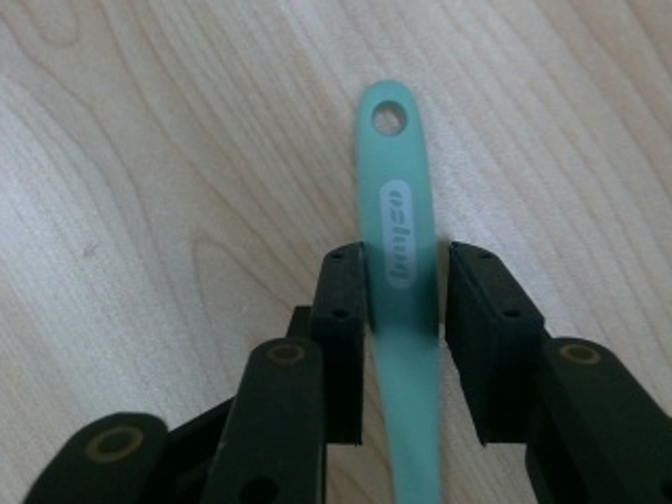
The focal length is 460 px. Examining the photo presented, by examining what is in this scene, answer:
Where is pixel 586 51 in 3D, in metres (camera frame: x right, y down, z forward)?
(0.060, -0.048, 0.104)

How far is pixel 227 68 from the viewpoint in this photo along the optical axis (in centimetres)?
10.9

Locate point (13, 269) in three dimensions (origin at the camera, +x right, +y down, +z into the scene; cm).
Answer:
(-7.8, 0.4, 11.6)

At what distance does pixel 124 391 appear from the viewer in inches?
4.66

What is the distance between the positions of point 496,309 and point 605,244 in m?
0.057

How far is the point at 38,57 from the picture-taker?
111 millimetres

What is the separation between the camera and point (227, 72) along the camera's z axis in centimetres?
10.9

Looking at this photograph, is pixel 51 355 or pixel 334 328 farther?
pixel 51 355

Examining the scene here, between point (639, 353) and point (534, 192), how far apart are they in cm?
5.0

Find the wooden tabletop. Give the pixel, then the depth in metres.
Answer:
[137,158], 0.112 metres

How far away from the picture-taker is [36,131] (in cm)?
11.2

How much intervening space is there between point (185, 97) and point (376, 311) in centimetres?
6.8

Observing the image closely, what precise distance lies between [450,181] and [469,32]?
0.115ft

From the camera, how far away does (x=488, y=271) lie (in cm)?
8.1

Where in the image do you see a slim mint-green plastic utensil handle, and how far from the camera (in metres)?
(402, 240), 0.089 metres

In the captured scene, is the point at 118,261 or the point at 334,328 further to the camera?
the point at 118,261

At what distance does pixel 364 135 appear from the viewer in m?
0.106

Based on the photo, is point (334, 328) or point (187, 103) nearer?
point (334, 328)

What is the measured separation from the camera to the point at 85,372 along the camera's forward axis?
11.8 centimetres
